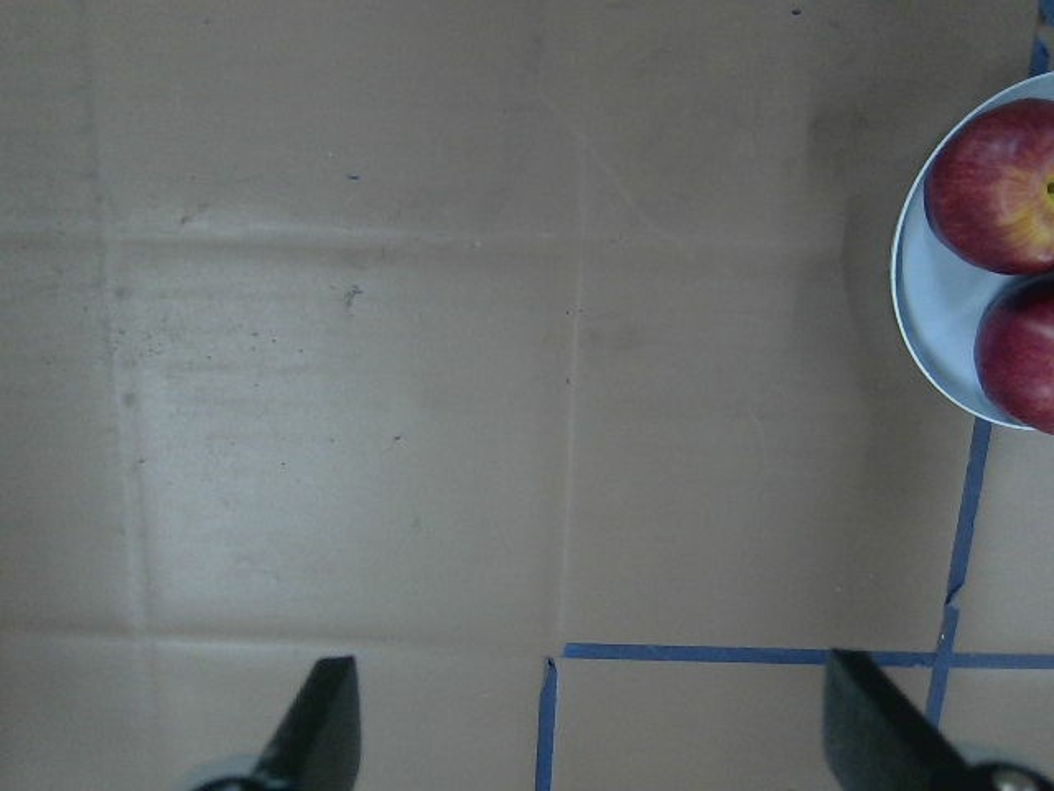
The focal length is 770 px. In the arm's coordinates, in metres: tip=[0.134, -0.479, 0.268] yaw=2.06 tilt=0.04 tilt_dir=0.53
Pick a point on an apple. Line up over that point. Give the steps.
Apple: pixel (990, 180)
Spot straight below the gripper: (552, 425)
Offset right in the picture ≈ 0.193 m
Offset up in the picture ≈ 0.119 m
Picture right, in the arm's axes = (cos(yaw), sin(yaw)) = (cos(2.06), sin(2.06)) = (-0.470, 0.883)
Picture up, in the arm's axes = (-sin(yaw), cos(yaw)) = (-0.883, -0.470)
Move = offset right · picture right + offset up · picture up = 0.193 · (-0.470, 0.883) + 0.119 · (-0.883, -0.470) = (-0.196, 0.114) m
Target = tip + move = (0.134, -0.479) + (-0.196, 0.114) = (-0.062, -0.365) m
Length of the move = √((-0.196)² + 0.114²) = 0.227 m
Lined up before the move (within 0.02 m)? 0.227 ≥ 0.02, so no
